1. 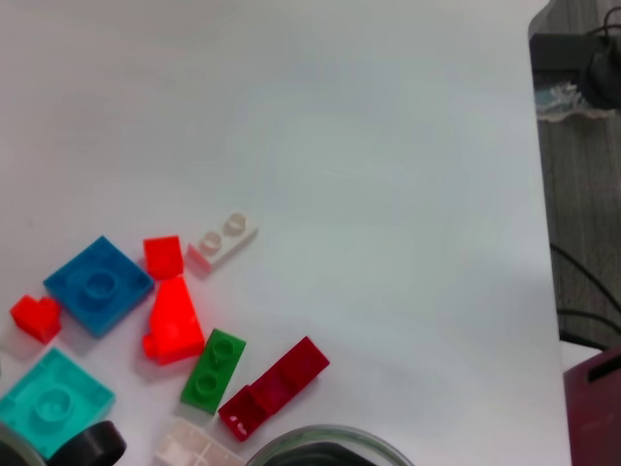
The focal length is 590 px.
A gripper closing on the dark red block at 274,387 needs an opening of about 0.015 m.
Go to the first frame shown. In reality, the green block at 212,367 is 0.015 m wide.
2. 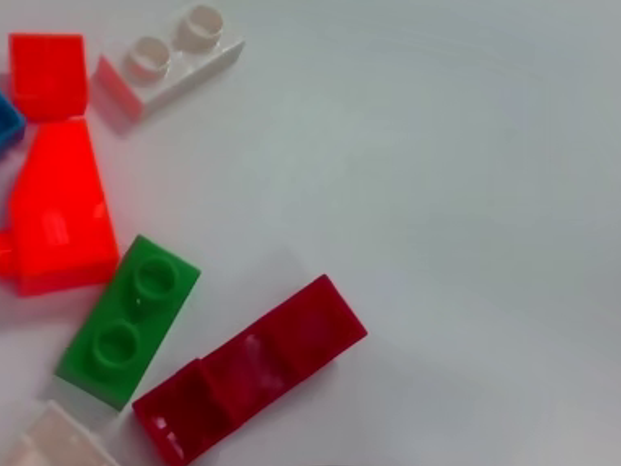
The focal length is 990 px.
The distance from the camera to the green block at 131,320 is 0.195 m.
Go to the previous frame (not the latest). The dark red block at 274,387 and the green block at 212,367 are 0.027 m apart.
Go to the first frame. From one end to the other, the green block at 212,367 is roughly 0.032 m.
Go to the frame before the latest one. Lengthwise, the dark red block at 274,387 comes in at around 0.048 m.
